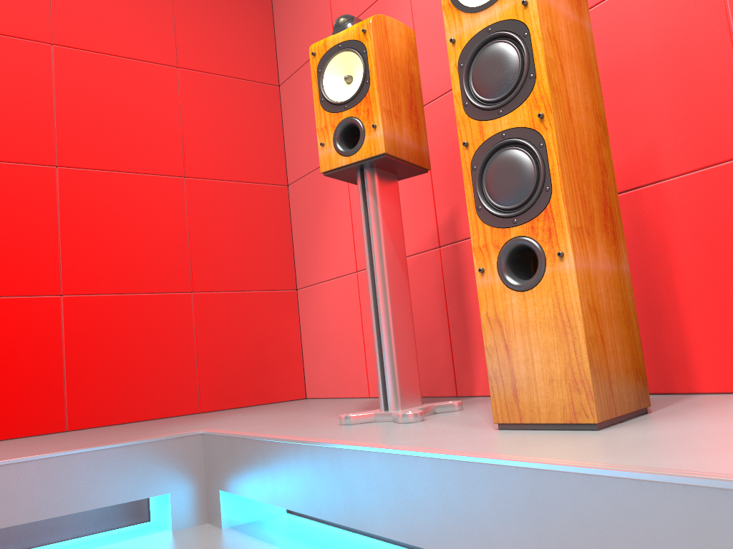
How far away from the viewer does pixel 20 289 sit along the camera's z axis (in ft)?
7.53

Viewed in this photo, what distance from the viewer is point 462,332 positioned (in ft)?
6.74

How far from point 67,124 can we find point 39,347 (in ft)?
2.86

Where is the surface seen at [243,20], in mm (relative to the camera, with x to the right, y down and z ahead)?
(-588, -1211, 3021)

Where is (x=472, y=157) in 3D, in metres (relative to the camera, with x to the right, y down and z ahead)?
(0.21, -0.23, 1.23)

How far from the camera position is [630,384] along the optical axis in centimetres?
115

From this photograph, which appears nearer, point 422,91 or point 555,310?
point 555,310

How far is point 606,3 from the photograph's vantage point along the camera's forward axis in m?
1.62

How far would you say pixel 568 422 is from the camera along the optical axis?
108cm

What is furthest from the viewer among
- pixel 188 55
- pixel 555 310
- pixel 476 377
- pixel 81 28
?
pixel 188 55

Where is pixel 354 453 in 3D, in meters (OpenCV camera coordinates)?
(-0.02, 0.33, 1.16)

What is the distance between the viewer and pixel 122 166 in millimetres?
2576

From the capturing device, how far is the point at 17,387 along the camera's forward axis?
224 cm

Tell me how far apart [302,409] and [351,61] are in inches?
47.9

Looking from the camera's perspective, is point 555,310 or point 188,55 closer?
point 555,310

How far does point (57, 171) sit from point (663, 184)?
83.1 inches

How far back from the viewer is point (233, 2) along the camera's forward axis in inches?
118

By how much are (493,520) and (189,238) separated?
209cm

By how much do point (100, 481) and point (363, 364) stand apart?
113cm

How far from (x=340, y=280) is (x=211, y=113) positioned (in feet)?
3.19

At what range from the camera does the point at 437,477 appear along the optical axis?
0.98 metres

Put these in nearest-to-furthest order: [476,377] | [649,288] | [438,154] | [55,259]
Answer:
1. [649,288]
2. [476,377]
3. [438,154]
4. [55,259]

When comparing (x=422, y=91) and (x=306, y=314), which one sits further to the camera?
(x=306, y=314)
